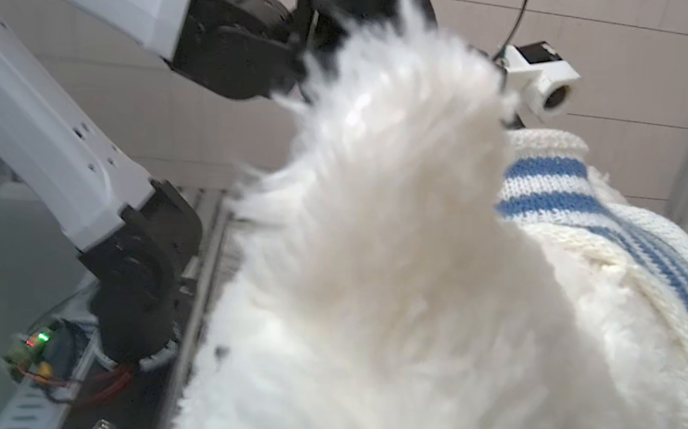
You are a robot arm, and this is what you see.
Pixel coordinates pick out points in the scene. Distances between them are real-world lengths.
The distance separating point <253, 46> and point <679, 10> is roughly 68.5 cm.
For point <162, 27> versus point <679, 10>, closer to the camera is point <162, 27>.
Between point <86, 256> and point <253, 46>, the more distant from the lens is point <86, 256>.
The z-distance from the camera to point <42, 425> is 45.5 cm.
